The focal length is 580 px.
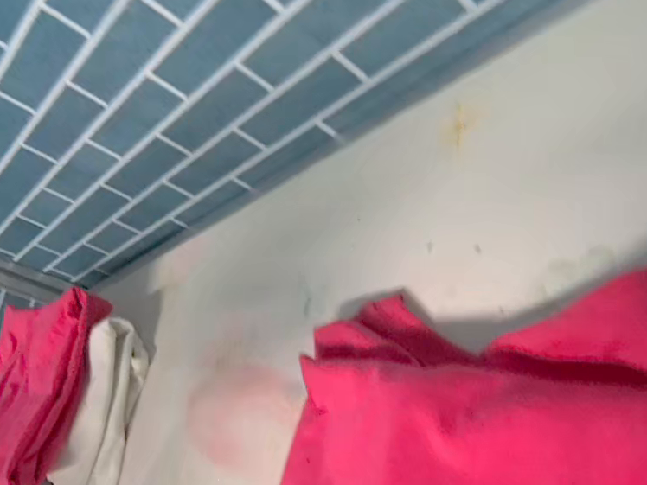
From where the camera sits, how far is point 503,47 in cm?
36.7

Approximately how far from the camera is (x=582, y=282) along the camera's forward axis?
27.0 centimetres

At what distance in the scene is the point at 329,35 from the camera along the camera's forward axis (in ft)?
1.38

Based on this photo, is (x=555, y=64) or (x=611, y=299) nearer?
(x=611, y=299)

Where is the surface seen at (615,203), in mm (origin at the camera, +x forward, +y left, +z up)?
(273, -133, 15)

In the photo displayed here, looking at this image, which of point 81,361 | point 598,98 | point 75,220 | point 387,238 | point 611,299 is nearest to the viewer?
point 611,299

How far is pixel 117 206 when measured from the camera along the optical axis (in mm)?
658

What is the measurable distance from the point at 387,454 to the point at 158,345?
0.38 metres

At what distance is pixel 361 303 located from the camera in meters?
0.38

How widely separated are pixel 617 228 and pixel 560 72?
0.10 meters

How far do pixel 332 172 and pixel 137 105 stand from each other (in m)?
0.18

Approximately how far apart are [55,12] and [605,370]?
419 millimetres

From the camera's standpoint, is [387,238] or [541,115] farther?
[387,238]

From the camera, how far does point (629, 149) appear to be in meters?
0.28

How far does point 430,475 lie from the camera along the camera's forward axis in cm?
23.9

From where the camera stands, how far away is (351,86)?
0.46m

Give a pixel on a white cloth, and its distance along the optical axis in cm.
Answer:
[102,443], 54.1 cm

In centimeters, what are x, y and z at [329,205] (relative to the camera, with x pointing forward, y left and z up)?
(44.6, -0.5, 2.4)
